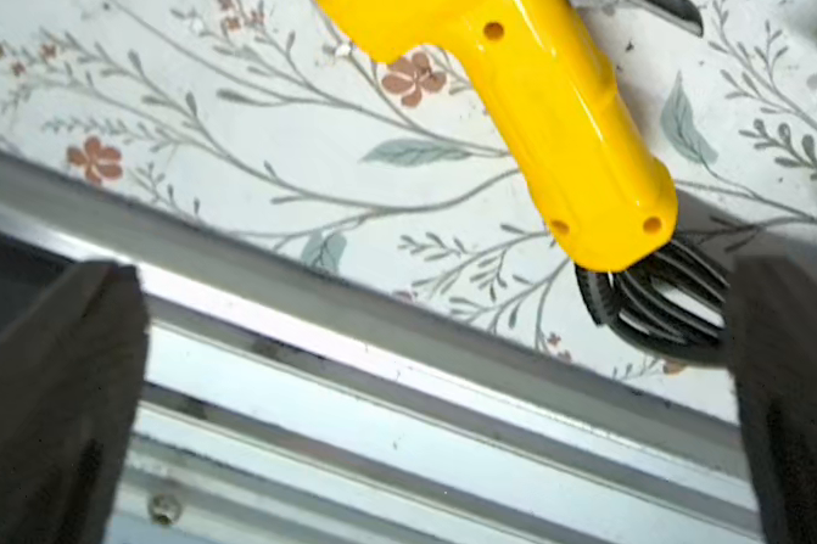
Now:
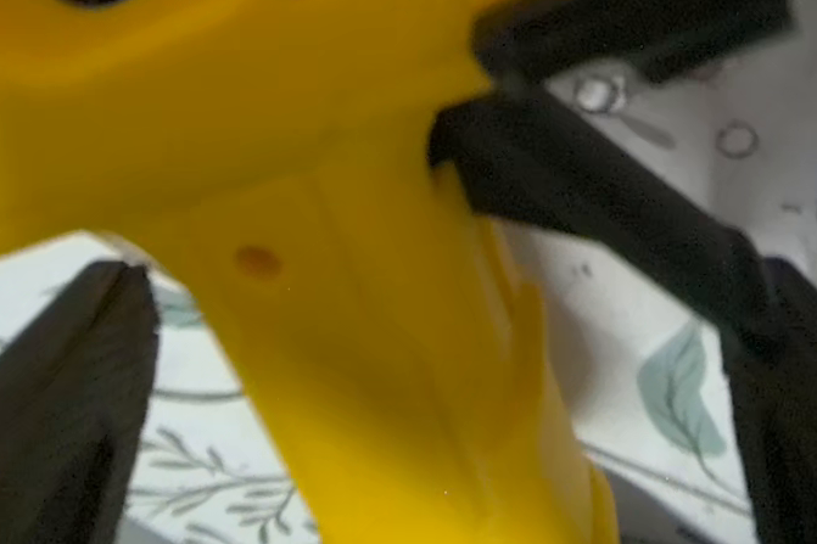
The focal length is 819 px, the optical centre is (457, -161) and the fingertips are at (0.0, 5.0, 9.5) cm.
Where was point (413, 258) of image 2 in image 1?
[552, 14]
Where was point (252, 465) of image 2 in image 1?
[479, 243]
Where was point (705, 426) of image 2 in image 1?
[702, 145]
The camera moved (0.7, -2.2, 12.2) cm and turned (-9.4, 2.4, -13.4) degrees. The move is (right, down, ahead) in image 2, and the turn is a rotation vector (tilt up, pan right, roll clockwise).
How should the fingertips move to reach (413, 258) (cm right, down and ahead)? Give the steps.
In image 1: (552, 14)
Lens distortion: small
Without the rotation = (552, 14) rotated by (9.4, -2.4, 13.4) degrees = (489, -109)
Parallax in y = -109 - 258 = -367 px
Pixels from centre = -109 - (-161) = 52 px
Depth = (focal length * move down - pixels from centre * move ahead) / parallax = (819 * (-2.2) - 52 * 12.2) / (-367) = (-1801.8 - 634.4) / (-367) = -2436.2 / (-367) = 6.6 cm
Right of the camera: about -0.3 cm
Down from the camera: about 3.2 cm
Offset = (right, down, depth) - fingertips = (-0.3, 3.2, 6.6) - (0.0, 5.0, 9.5) = (-0.3, -1.8, -2.9) cm
Between the fingers? no
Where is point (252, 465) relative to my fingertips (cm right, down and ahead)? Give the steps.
In image 1: (479, 243)
Lens distortion: small
Without the rotation = (479, 243) rotated by (9.4, -2.4, 13.4) degrees = (371, 80)
Parallax in y = 80 - 465 = -385 px
Pixels from centre = 80 - (-161) = 241 px
Depth = (focal length * move down - pixels from centre * move ahead) / parallax = (819 * (-2.2) - 241 * 12.2) / (-385) = (-1801.8 - 2940.2) / (-385) = -4742 / (-385) = 12.3 cm
Right of the camera: about -3.0 cm
Down from the camera: about 8.8 cm
Offset = (right, down, depth) - fingertips = (-3.0, 8.8, 12.3) - (0.0, 5.0, 9.5) = (-3.0, 3.8, 2.8) cm
Between the fingers? no
